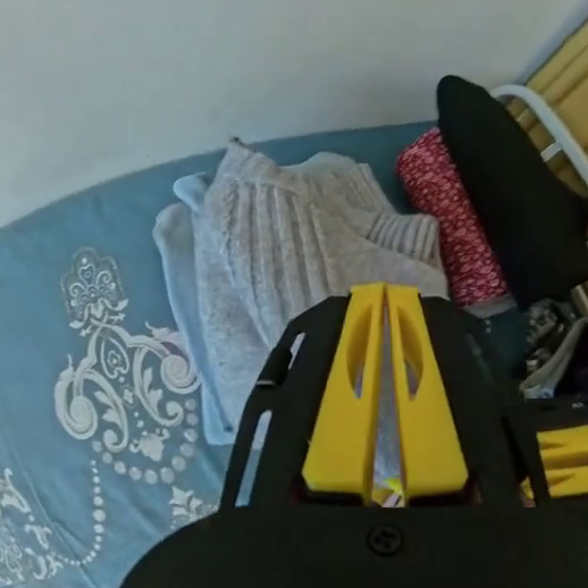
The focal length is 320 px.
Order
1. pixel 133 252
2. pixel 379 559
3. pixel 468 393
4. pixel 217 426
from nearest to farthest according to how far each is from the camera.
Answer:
1. pixel 379 559
2. pixel 468 393
3. pixel 217 426
4. pixel 133 252

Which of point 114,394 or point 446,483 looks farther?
point 114,394

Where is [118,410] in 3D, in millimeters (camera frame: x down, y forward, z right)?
(156, 409, -255)

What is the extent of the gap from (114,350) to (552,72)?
1.04 metres

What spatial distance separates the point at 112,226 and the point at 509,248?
0.65m

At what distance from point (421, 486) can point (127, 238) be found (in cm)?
55.7

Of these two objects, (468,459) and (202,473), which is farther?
(202,473)

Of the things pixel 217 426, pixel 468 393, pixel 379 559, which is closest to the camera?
pixel 379 559

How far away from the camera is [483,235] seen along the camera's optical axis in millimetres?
451

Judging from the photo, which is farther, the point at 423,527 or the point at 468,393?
the point at 468,393

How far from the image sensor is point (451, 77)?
0.43m

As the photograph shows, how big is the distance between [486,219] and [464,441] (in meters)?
0.48

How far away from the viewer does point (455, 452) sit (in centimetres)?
5.9

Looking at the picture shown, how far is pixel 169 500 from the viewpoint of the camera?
0.37 m

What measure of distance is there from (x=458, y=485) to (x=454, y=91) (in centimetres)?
58.1

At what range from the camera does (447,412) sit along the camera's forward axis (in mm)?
67

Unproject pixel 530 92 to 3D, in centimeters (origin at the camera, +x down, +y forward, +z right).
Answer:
(-52.2, 54.5, 54.9)

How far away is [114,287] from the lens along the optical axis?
1.543 feet

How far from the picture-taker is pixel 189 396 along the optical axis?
43.2 cm

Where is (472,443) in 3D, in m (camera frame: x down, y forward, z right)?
(0.034, 0.059, 0.038)

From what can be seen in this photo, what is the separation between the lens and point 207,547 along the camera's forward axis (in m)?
0.05

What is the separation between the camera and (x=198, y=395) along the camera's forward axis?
17.08 inches

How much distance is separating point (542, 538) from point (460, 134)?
56.0cm
